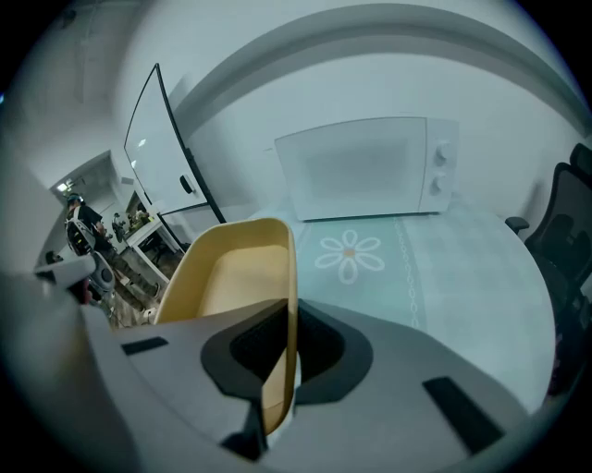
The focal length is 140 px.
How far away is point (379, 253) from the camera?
0.274 m

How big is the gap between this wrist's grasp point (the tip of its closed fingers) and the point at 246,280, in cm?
6.3

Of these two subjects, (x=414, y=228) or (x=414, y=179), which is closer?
(x=414, y=179)

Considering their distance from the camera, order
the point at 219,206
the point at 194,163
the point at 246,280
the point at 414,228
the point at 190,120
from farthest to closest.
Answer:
the point at 219,206
the point at 190,120
the point at 194,163
the point at 414,228
the point at 246,280

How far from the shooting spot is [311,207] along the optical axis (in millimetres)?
397

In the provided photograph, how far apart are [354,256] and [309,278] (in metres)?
0.110

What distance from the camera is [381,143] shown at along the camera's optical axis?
24.4 centimetres

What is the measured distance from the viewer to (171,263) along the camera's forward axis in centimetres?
188.5

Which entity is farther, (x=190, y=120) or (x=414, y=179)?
(x=190, y=120)

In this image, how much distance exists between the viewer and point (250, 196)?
987mm

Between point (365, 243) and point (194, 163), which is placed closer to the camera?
point (365, 243)

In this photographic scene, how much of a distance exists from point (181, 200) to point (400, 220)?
47.61 inches

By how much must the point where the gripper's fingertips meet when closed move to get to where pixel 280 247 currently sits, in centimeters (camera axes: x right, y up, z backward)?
(-1.0, 3.7, -5.5)

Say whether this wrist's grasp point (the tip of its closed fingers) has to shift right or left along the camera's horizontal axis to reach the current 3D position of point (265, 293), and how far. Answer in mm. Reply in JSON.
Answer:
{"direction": "left", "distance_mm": 24}

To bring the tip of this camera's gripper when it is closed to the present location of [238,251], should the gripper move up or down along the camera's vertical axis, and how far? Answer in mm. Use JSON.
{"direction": "up", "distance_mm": 30}

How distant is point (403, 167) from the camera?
257mm

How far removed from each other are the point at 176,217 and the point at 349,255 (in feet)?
7.789

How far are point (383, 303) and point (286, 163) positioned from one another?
368 millimetres

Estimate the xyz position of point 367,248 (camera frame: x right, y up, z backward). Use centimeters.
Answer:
(16.2, -3.4, -29.4)

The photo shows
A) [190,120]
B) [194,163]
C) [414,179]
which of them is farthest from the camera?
[190,120]

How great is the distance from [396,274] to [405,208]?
0.200 m

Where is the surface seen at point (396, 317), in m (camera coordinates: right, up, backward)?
(0.157, -0.131, -0.171)

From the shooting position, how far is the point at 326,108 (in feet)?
1.621

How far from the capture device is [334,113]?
0.496m

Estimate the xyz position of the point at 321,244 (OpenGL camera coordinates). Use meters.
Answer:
(0.065, -0.027, -0.349)

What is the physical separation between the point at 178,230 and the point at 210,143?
6.332ft

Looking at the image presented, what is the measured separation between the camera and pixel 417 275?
207mm
